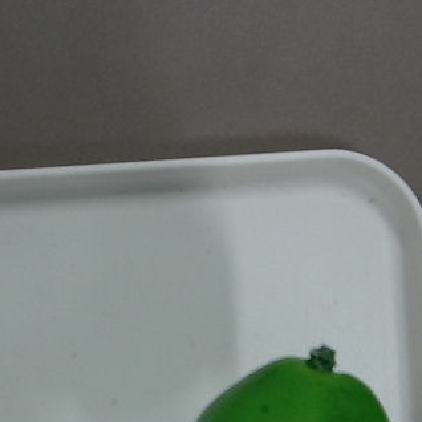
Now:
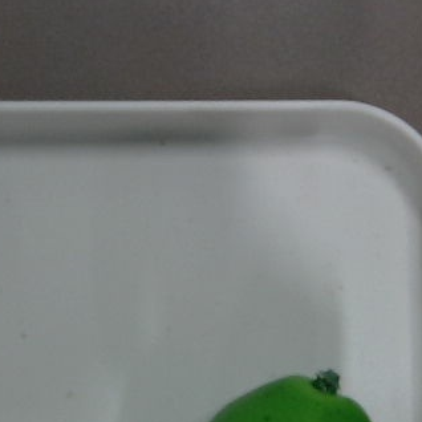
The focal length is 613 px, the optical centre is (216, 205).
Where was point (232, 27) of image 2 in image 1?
[235, 88]
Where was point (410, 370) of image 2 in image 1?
[398, 369]
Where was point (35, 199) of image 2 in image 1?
[77, 243]
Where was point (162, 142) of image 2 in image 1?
[180, 190]
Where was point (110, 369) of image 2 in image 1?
[147, 380]
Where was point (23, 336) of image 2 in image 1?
[74, 357]
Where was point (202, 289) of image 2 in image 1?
[220, 311]
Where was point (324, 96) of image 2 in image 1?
[315, 141]
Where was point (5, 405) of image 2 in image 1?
[63, 414]
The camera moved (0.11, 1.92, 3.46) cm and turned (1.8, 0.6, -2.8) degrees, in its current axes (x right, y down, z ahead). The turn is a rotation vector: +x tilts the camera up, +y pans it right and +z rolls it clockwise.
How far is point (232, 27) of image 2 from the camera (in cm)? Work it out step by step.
In image 1: (235, 88)
Lens distortion: small
Without the rotation = (235, 88) rotated by (-1.8, -0.6, 2.8) degrees = (234, 109)
Shift in y = 109 − 27 = 82 px
Pixels from centre = 109 − 205 = -96 px
Depth = (focal length × move down − pixels from centre × move ahead) ÷ shift = (613 × 1.92 − (-96) × 3.46) ÷ 82 = (1176.96 − (-332.16)) ÷ 82 = 1509.12 ÷ 82 = 18.4 cm
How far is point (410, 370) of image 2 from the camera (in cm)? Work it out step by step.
In image 1: (398, 369)
Lens distortion: small
Without the rotation = (398, 369) rotated by (-1.8, -0.6, 2.8) degrees = (384, 398)
Shift in y = 398 − 370 = 28 px
Pixels from centre = 398 − 205 = 193 px
Depth = (focal length × move down − pixels from centre × move ahead) ÷ shift = (613 × 1.92 − 193 × 3.46) ÷ 28 = (1176.96 − 667.78) ÷ 28 = 509.18 ÷ 28 = 18.2 cm
